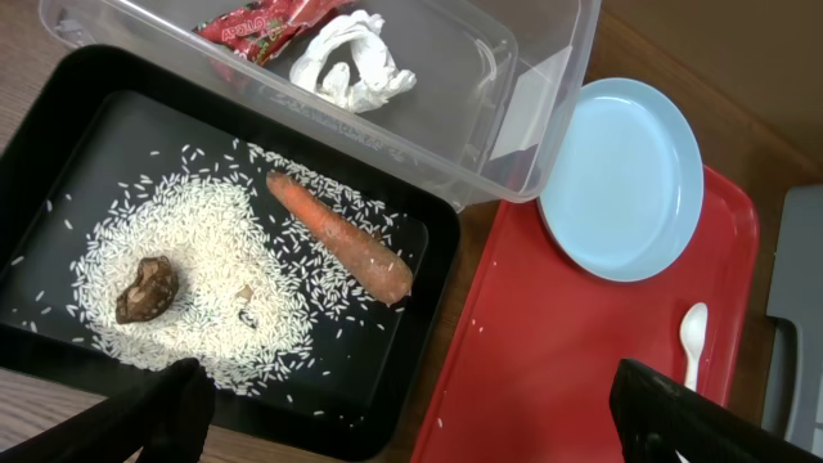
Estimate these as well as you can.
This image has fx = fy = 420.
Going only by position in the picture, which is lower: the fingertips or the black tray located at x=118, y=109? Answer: The fingertips.
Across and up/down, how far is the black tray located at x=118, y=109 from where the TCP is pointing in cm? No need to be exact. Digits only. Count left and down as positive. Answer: [+20, -2]
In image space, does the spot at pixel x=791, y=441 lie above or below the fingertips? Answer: Below.
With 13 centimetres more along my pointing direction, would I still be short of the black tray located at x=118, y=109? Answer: Yes.
